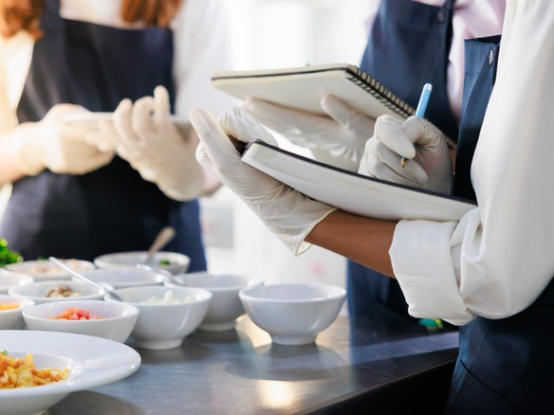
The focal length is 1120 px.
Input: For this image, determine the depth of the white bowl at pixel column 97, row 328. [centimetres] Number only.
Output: 118.0
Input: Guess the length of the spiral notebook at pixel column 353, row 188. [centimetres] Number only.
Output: 21.8
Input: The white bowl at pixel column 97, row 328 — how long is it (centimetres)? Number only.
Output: 12.2
